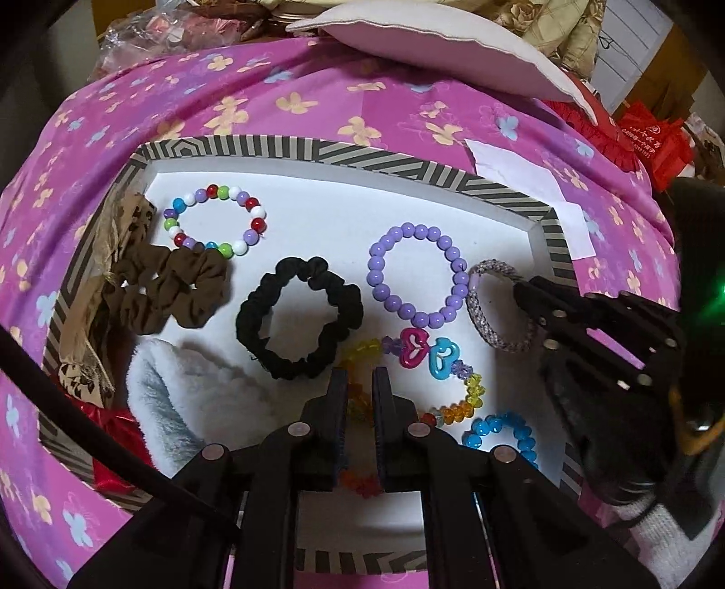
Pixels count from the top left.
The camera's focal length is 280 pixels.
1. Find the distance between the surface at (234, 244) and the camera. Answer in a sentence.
Measured from the camera, the surface at (234, 244) is 15.2 centimetres away.
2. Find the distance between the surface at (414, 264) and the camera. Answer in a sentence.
Measured from the camera, the surface at (414, 264) is 17.4 centimetres away.
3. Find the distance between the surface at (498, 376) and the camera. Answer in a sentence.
Measured from the camera, the surface at (498, 376) is 15.6 centimetres away.
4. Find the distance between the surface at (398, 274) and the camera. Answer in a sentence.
Measured from the camera, the surface at (398, 274) is 16.9 centimetres away.
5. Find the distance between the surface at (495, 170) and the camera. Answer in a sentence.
Measured from the camera, the surface at (495, 170) is 22.1 centimetres away.
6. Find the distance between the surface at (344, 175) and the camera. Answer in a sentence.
Measured from the camera, the surface at (344, 175) is 17.9 centimetres away.
